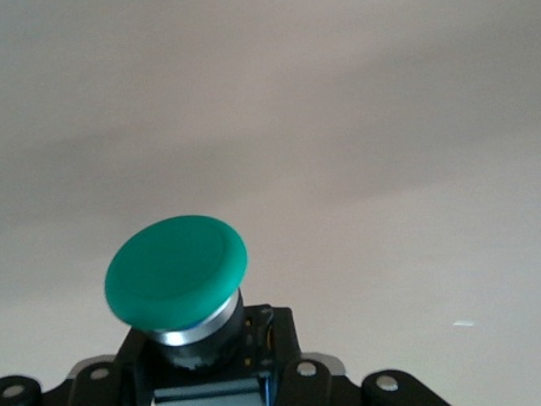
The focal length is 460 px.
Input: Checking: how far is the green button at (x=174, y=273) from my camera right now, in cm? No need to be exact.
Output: 11 cm.
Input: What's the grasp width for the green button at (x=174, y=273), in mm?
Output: 36 mm.
